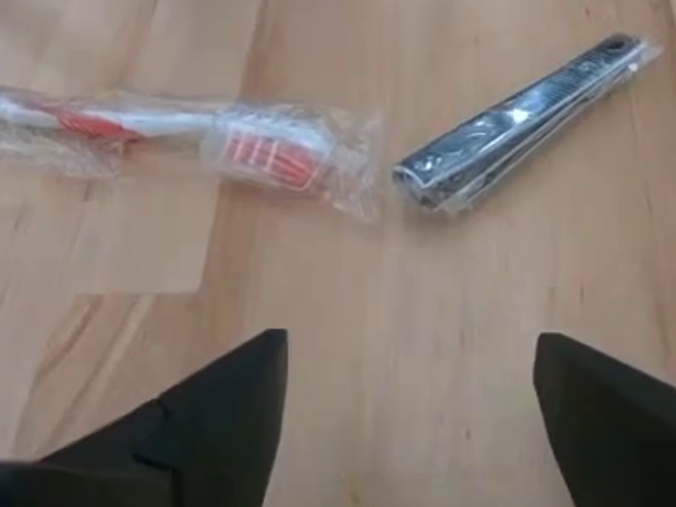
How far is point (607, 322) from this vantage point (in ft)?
0.42

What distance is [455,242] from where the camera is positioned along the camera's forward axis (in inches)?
5.88

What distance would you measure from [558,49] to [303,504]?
14.7cm

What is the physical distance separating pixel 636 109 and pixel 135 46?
17.9cm

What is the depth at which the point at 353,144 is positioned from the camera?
17.3 cm

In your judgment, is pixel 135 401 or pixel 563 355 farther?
pixel 135 401

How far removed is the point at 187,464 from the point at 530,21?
0.17 m

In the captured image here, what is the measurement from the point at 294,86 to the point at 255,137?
27mm

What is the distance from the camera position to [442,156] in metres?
0.15

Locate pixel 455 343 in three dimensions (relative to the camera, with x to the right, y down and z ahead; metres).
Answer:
(0.029, 0.022, 0.137)

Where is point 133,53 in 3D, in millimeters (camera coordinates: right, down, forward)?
(-77, -76, 220)

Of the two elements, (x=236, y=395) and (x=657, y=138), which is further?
(x=657, y=138)

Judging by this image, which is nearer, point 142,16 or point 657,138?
point 657,138

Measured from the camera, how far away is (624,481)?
7.3 cm

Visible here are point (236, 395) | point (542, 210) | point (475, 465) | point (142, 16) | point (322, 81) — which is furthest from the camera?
point (142, 16)

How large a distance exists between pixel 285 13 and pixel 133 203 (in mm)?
89

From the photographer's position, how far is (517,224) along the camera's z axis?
147 mm

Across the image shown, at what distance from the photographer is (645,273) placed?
0.13 metres

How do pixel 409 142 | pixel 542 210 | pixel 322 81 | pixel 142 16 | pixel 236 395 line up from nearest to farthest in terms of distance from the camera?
pixel 236 395 < pixel 542 210 < pixel 409 142 < pixel 322 81 < pixel 142 16

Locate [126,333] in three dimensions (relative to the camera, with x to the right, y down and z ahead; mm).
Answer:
(-59, 22, 164)

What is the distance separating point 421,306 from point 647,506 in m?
0.08

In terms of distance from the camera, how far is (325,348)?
0.477ft

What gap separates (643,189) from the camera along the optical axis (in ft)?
0.47
